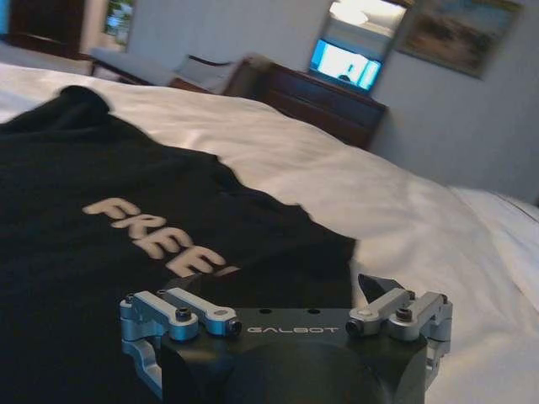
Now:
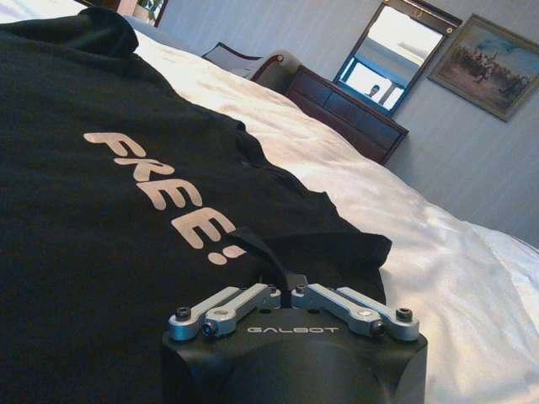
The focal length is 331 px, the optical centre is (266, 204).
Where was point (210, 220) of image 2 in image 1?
[200, 257]
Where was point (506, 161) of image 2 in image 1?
[488, 116]
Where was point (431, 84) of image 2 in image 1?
[402, 56]
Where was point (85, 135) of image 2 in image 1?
[84, 209]
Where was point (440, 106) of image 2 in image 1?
[414, 76]
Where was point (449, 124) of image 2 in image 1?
[426, 91]
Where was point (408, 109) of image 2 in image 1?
[384, 85]
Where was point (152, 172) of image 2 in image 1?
[145, 227]
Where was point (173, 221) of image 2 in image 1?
[167, 264]
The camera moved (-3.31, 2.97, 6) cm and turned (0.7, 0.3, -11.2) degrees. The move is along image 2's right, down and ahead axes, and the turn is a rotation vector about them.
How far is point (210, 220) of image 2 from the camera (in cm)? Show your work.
In image 1: (200, 257)
Lens distortion: small
With the camera's turn undone = (200, 257) rotated by (-0.7, -0.3, 11.2) degrees = (189, 247)
Shift in y = 247 - 220 = 27 px
Pixels from centre = 247 - 204 = 43 px
Depth = (focal length * move down - pixels from centre * move ahead) / shift = (331 * 2.97 - 43 * 6) / 27 = (983.07 - 258) / 27 = 725.07 / 27 = 26.9 cm
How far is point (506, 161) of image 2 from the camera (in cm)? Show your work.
In image 1: (488, 116)
Lens distortion: small
With the camera's turn undone = (488, 116) rotated by (-0.7, -0.3, 11.2) degrees = (497, 165)
Shift in x = 497 - 506 = -9 px, too small to triangulate
Depth ~ 289.6 cm
